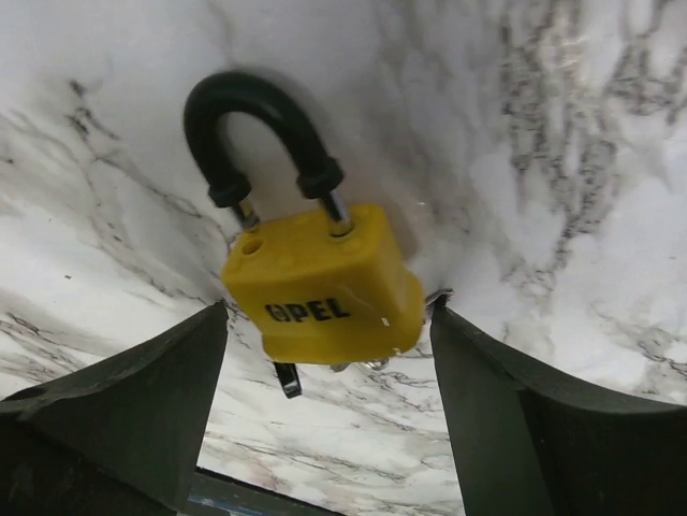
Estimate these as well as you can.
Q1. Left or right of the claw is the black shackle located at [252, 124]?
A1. Left for the black shackle located at [252, 124].

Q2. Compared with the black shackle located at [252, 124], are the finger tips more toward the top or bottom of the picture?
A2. The finger tips are closer to the bottom edge than the black shackle located at [252, 124].

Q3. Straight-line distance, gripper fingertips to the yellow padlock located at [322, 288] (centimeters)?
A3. Distance is 4.9 cm.

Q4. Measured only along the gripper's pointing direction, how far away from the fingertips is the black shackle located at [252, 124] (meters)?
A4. I'd say 0.007 m.

